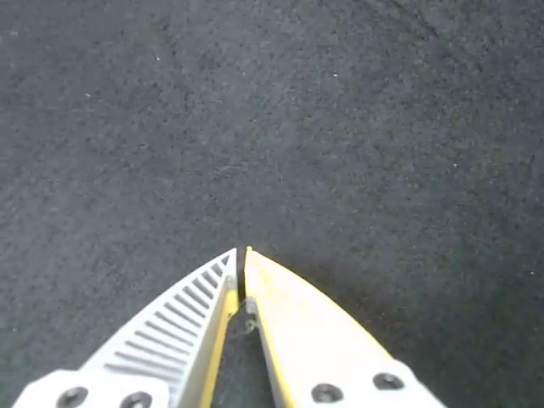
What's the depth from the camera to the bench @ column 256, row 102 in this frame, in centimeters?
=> Somewhere near 16cm.
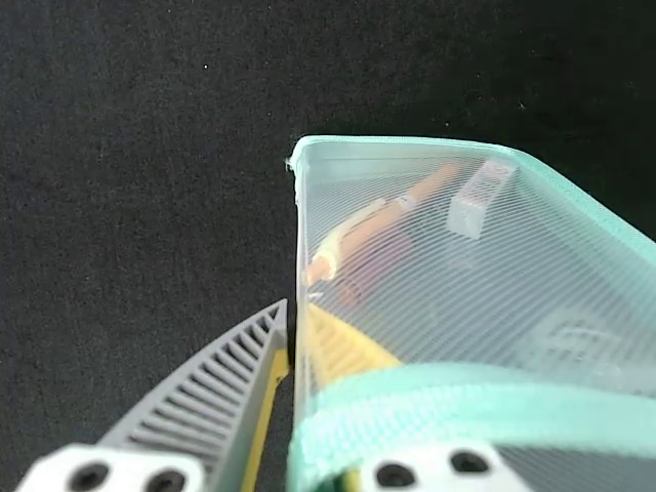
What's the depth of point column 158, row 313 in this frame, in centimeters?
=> Somewhere near 27cm.
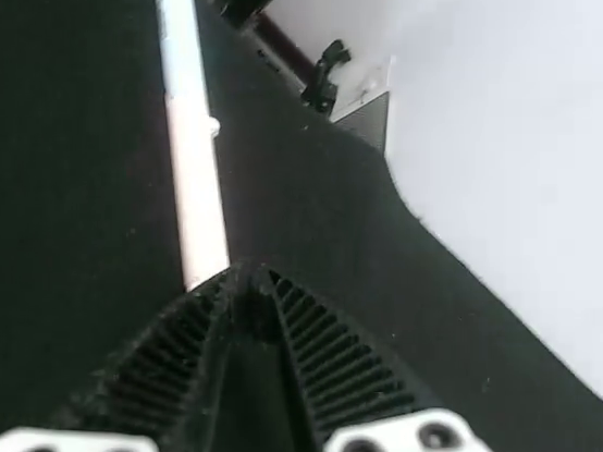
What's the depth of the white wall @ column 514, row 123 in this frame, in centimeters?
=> Somewhere near 78cm.
